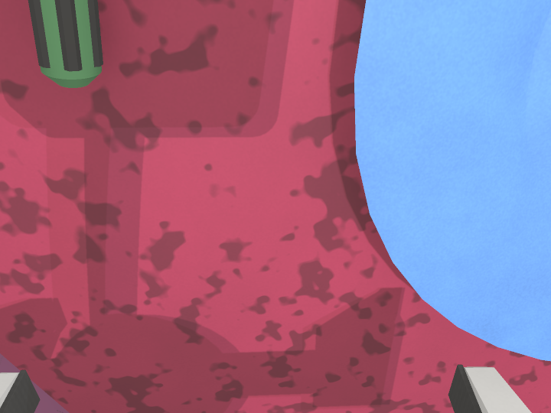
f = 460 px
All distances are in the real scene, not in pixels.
Q1. Give an estimate of the distance between the point at 228,375 and the point at 103,89.
A1. 116 mm.

Q2. Give an estimate of the distance between the point at 359,35 and the point at 238,190.
A2. 52 mm.

Q3. Give an estimate of the distance between the point at 106,273 and the point at 487,80.
A3. 122 mm.

